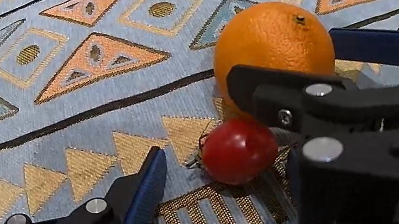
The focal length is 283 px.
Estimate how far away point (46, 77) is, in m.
0.149
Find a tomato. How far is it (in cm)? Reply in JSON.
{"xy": [238, 152], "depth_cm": 10.6}
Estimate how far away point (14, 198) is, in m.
0.102
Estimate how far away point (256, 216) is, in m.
0.111
